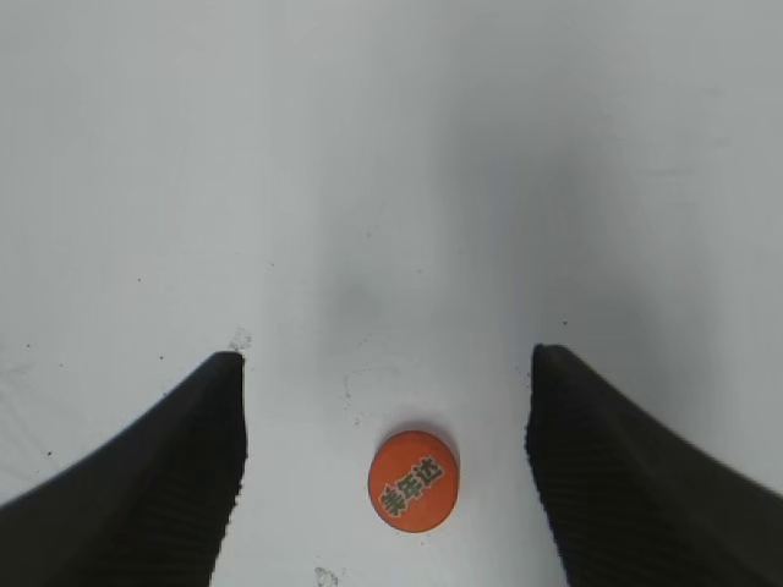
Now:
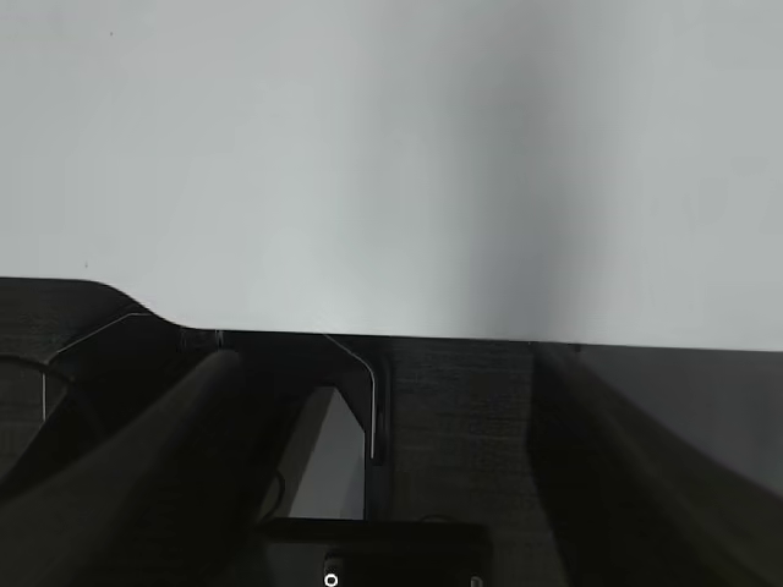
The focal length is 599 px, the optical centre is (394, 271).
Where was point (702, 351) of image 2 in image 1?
out of view
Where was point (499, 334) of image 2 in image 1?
out of view
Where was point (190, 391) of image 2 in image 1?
on the gripper
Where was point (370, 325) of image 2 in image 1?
out of view
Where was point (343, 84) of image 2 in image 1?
out of view
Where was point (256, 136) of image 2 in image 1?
out of view
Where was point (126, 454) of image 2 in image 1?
on the gripper
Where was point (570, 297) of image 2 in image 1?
out of view
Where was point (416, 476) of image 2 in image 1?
out of view
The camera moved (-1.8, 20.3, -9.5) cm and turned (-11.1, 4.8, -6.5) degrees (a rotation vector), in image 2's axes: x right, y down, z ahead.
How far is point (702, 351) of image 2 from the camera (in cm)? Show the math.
Same point in image 1: out of view, so can't triangulate
Estimated depth ≈ 31.9 cm
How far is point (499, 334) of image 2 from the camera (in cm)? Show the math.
Same point in image 1: out of view, so can't triangulate
Estimated depth ≈ 31.3 cm
